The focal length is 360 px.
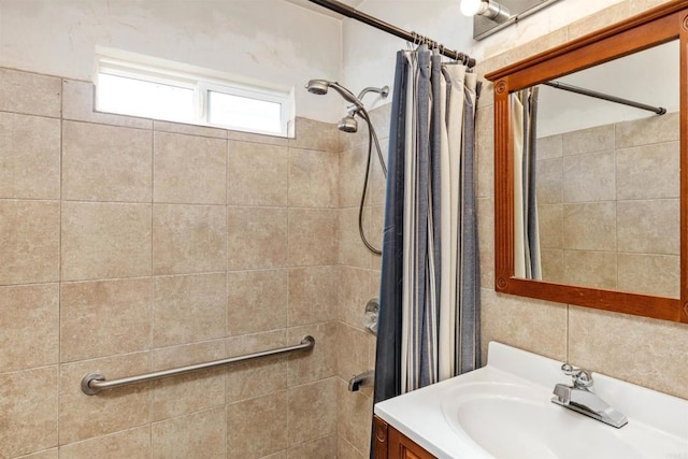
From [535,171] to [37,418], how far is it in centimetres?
193

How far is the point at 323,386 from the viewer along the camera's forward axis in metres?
1.91

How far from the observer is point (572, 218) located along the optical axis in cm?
104

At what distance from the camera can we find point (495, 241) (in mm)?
1197

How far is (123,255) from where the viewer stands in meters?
1.43

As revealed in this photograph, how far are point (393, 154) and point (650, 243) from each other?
28.1 inches

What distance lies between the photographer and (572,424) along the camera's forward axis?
90 centimetres

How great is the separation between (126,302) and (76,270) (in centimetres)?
21

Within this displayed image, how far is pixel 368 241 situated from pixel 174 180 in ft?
2.98

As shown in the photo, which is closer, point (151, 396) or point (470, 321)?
point (470, 321)

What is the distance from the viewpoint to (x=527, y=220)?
113 centimetres

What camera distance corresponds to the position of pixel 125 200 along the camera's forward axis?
56.6 inches

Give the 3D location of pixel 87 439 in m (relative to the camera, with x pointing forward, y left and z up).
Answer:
(1.38, 0.99, -0.81)

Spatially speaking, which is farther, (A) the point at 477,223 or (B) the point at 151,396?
(B) the point at 151,396

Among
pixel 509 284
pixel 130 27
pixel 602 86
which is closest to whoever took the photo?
pixel 602 86

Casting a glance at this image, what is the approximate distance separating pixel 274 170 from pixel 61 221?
87 cm

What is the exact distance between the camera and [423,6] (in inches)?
58.6

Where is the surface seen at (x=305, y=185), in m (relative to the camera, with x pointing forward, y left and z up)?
(1.85, 0.20, 0.23)

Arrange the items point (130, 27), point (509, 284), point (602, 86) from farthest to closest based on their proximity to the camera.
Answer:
point (130, 27) → point (509, 284) → point (602, 86)

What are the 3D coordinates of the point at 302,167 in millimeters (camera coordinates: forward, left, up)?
(1844, 213, 321)

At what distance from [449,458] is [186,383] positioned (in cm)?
123

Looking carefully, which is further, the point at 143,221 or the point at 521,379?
the point at 143,221

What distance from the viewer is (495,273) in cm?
120
